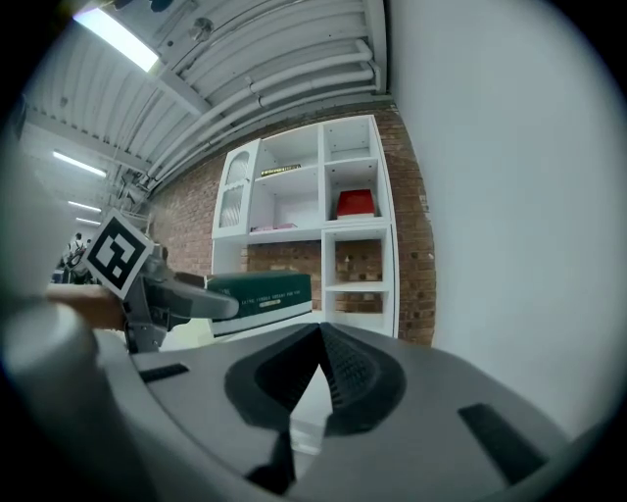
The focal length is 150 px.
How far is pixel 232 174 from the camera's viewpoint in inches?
32.99

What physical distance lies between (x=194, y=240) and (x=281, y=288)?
5.822ft

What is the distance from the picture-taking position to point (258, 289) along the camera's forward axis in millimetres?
183

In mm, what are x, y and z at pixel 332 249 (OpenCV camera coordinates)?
(82, -5, 765)

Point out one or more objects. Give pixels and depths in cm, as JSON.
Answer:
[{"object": "pack", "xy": [263, 295], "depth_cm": 18.6}]

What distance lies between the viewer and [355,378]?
0.063 metres

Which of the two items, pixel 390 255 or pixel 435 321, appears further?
pixel 435 321

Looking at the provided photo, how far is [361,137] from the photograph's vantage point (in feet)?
2.567

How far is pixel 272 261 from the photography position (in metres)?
1.040

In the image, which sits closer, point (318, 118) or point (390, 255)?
point (390, 255)

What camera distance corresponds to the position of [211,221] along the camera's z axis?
1317 millimetres

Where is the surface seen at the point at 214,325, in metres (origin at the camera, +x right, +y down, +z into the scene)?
(-0.123, 0.089, 0.145)

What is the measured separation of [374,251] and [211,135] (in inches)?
85.30

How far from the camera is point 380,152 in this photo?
1.935 feet

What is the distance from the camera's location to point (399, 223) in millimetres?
829

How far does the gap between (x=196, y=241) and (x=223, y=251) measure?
86.2 centimetres

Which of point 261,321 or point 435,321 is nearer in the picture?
point 261,321

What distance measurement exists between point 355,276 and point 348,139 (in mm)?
866
